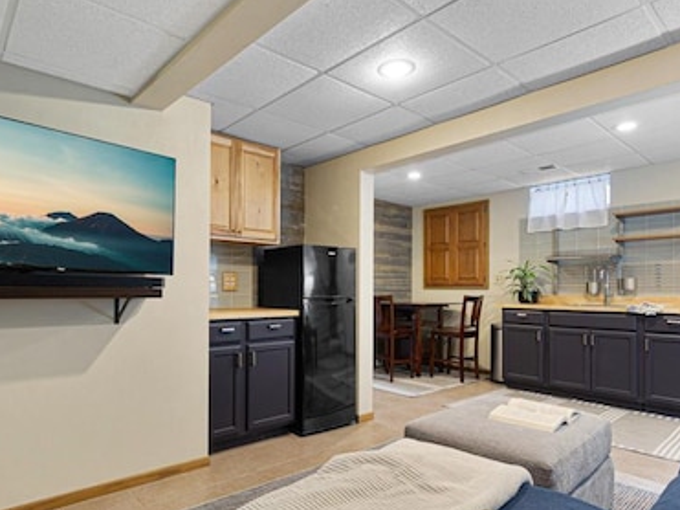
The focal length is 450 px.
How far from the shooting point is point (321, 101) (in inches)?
117

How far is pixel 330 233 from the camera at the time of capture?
417 cm

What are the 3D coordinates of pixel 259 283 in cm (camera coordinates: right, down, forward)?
(-73, 26, 384)

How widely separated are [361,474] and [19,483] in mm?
1779

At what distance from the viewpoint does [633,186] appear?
16.4 ft

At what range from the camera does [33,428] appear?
1.97 meters

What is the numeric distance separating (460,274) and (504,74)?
374 cm

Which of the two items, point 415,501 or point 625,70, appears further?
point 625,70

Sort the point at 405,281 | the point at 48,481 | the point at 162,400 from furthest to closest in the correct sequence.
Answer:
the point at 405,281 > the point at 162,400 > the point at 48,481

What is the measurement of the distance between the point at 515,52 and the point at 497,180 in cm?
291

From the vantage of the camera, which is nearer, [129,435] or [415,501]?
[415,501]

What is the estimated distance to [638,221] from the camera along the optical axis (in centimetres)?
498

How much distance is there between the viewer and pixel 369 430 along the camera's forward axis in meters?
3.51

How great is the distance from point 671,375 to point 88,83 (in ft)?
16.1

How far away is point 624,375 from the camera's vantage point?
14.2ft

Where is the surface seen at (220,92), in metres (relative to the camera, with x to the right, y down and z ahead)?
(-0.75, -0.98, 2.78)

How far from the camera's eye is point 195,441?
8.53 feet

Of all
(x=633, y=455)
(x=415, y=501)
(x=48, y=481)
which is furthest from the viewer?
(x=633, y=455)

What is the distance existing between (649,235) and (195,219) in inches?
174

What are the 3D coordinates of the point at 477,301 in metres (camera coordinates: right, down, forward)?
(1.61, 0.60, 5.64)

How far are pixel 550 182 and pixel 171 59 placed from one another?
14.8 ft

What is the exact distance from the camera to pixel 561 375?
4.68 metres
